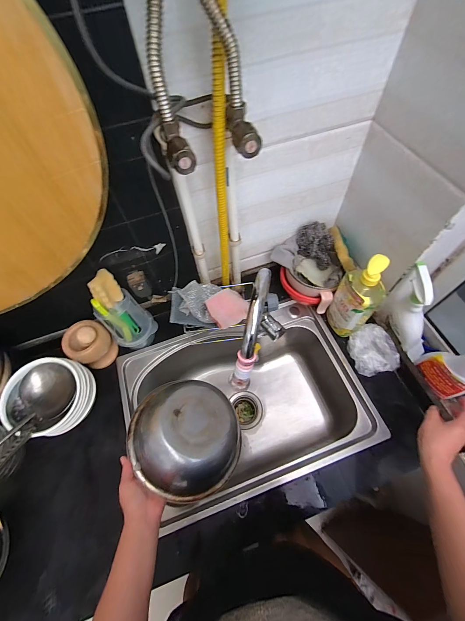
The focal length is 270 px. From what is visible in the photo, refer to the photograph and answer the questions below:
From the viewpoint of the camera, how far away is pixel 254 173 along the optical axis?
0.545 m

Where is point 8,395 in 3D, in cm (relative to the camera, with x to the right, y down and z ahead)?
(-48.9, 18.5, 58.5)

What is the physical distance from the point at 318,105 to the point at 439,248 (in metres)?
0.398

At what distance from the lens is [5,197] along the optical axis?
32.2cm

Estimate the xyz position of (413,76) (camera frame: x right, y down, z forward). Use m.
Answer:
(0.285, -0.368, 0.423)

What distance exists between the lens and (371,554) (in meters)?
0.902

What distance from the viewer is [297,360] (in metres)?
0.850

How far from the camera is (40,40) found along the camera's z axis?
25.1cm

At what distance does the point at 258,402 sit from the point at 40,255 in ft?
2.245

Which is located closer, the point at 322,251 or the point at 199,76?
the point at 199,76

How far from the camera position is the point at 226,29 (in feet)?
0.923

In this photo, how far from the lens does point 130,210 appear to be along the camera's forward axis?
510 millimetres

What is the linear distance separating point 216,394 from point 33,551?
1.654 feet

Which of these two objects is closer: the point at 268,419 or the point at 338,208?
the point at 338,208

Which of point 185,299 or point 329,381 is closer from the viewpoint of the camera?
point 185,299

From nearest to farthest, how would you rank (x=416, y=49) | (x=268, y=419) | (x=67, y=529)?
(x=416, y=49), (x=67, y=529), (x=268, y=419)

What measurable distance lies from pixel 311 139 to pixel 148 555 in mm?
745

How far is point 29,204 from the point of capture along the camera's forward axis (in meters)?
0.342

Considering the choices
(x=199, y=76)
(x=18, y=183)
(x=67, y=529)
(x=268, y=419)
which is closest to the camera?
(x=18, y=183)

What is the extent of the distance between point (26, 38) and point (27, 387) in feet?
1.976

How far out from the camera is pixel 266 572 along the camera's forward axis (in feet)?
1.775

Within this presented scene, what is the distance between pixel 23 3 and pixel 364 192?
0.610 metres

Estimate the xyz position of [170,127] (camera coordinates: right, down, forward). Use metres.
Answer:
(-0.079, -0.231, 0.339)
